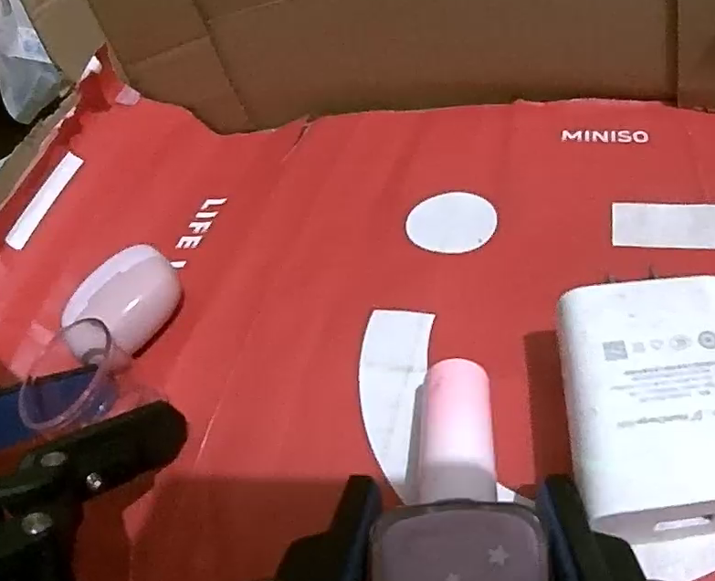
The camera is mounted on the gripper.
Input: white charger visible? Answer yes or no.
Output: yes
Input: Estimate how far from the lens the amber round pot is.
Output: no amber round pot visible
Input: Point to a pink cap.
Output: (456, 429)
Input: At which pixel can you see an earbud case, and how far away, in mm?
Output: (127, 301), 193 mm
